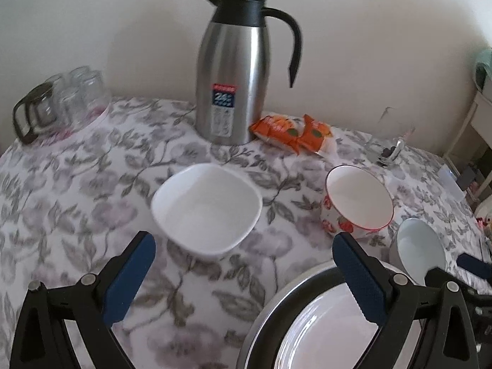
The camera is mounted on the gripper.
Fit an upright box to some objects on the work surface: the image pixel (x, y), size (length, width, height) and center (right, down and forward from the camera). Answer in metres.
1. white bowl: [207, 210], [0.107, 0.101, 0.056], [-0.046, 0.037, 0.252] m

